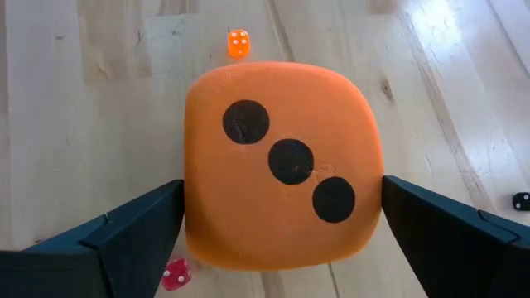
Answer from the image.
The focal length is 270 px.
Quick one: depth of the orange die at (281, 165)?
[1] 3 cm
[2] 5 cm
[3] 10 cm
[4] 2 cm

[3] 10 cm

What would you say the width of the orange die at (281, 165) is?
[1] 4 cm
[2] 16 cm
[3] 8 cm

[3] 8 cm

